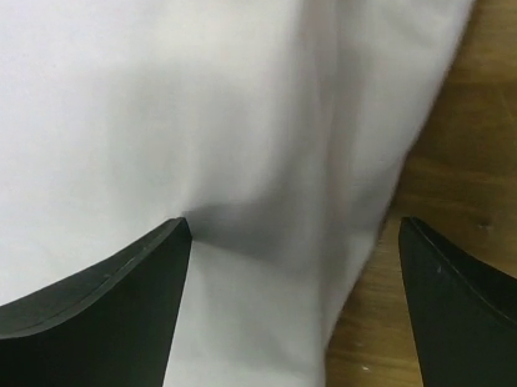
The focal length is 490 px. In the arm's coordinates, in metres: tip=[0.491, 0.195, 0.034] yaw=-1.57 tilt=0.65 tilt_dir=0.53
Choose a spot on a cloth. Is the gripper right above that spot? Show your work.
Cloth: pixel (159, 49)
Spot straight below the gripper: (291, 228)
Error right in the picture ≈ -0.032 m
Error up in the picture ≈ 0.054 m
Picture right, in the arm's axes = (cos(yaw), sin(yaw)) = (cos(-1.57), sin(-1.57)) = (0.001, -1.000)
Picture up, in the arm's axes = (-sin(yaw), cos(yaw)) = (1.000, 0.001)
Move = error right * picture right + error up * picture up = -0.032 * (0.001, -1.000) + 0.054 * (1.000, 0.001) = (0.054, 0.032) m
New position = tip + move = (0.491, 0.195) + (0.054, 0.032) = (0.545, 0.227) m
Length of the move = sqrt(0.054^2 + 0.032^2) = 0.063 m
Lined up (within 0.02 m)? 0.063 >= 0.02, so no
